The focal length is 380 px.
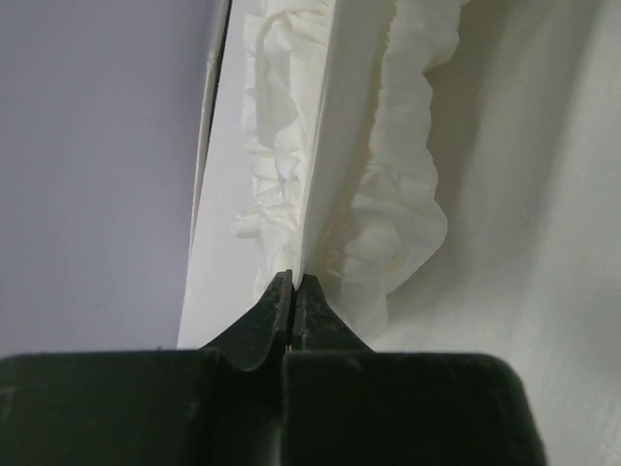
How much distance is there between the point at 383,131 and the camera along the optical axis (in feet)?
0.511

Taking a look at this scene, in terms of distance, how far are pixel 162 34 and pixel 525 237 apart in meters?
0.590

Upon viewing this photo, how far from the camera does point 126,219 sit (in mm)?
590

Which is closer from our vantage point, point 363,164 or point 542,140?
point 363,164

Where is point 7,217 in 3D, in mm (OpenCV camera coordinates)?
(-410, -27, 503)

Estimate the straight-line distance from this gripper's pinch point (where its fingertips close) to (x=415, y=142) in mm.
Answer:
77

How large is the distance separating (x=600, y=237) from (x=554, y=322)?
43 millimetres

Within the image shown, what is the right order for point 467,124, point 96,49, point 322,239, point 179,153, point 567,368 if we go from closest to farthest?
point 322,239, point 567,368, point 467,124, point 96,49, point 179,153

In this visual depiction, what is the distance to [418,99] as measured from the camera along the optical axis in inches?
6.48

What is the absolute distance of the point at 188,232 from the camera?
2.137 ft

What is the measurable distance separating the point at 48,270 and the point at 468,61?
59.4cm

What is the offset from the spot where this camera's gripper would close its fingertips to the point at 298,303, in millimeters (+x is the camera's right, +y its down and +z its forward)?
(2, 2, -41)

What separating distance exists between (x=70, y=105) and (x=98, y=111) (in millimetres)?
34

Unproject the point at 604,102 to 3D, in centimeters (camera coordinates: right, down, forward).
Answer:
(12.5, -5.8, 16.1)

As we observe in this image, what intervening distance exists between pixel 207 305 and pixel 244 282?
13.4 cm

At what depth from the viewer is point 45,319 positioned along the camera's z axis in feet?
1.806

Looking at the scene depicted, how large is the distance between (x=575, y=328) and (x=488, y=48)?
0.143 metres

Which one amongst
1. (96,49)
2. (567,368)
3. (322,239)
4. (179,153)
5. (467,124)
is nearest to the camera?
(322,239)

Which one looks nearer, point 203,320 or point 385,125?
point 385,125

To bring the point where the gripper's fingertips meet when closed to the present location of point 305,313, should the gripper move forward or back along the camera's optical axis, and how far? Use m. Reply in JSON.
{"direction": "back", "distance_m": 0.049}

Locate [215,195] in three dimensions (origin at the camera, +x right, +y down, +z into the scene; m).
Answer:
(-0.140, -0.062, 0.547)

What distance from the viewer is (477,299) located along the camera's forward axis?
0.199 m

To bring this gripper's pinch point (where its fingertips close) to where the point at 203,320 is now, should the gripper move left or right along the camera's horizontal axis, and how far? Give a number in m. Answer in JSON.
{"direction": "left", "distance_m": 0.157}

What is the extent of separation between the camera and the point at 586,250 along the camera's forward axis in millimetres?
163

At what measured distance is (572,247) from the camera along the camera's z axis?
16.7 centimetres

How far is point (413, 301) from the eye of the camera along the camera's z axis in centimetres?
21.7

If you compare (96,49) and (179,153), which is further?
(179,153)
